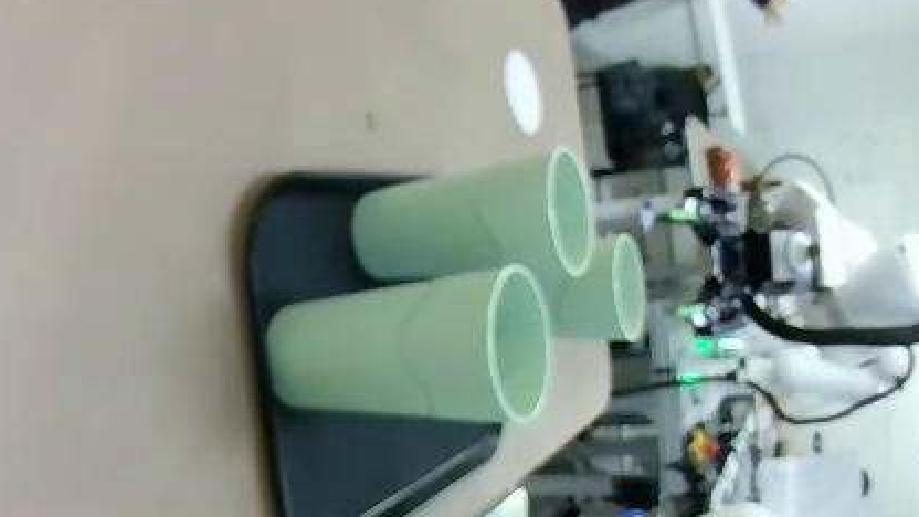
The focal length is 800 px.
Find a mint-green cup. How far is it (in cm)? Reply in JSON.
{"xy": [449, 347], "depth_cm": 41.3}
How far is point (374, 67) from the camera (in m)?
0.749
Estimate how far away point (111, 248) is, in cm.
44.7
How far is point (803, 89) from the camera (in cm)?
427.5
